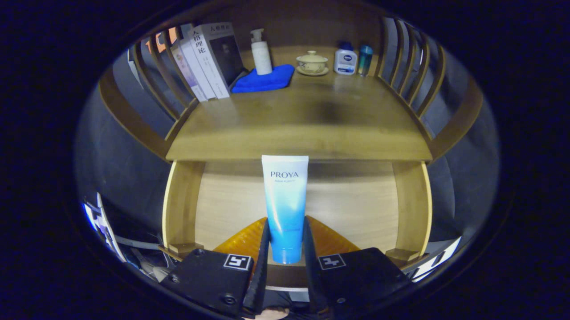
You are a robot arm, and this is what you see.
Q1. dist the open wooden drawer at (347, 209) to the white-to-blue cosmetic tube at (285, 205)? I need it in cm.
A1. 20.7 centimetres

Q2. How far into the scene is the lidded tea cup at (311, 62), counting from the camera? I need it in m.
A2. 0.264 metres

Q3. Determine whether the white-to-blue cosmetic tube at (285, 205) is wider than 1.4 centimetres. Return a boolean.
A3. true

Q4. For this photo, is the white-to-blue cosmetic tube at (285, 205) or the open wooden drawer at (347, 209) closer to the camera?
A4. the white-to-blue cosmetic tube

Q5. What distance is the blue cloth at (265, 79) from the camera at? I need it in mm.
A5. 291 millimetres

